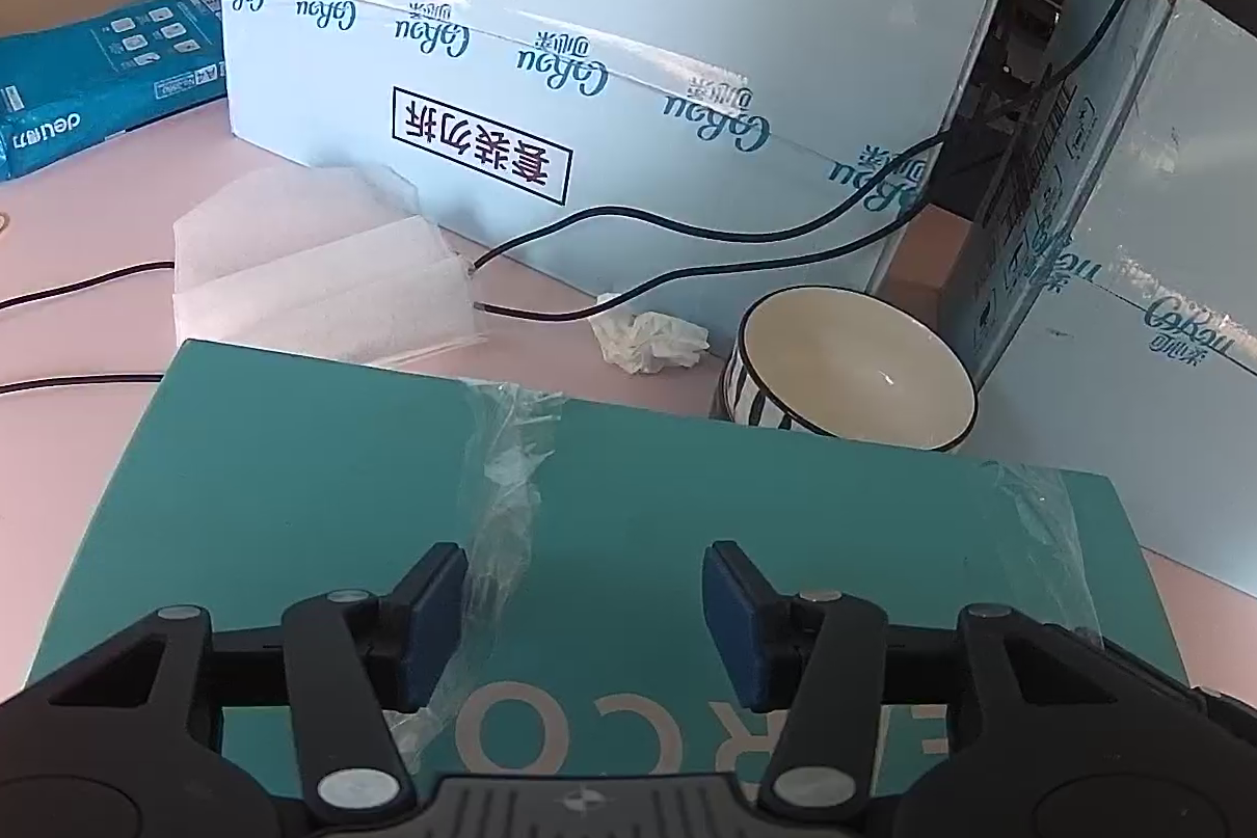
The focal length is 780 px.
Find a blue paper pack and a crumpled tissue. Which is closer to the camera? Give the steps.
Blue paper pack: pixel (69, 90), depth ≈ 47.9 cm
Crumpled tissue: pixel (650, 340), depth ≈ 38.7 cm
Compare the depths: 38.7 < 47.9
Closer to the camera: crumpled tissue
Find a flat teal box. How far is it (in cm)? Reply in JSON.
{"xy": [339, 485], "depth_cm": 17.0}
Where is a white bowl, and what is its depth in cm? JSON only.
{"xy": [858, 371], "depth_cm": 35.0}
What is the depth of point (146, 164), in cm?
49.0
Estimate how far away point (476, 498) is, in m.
0.174
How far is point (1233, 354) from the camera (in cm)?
27.2
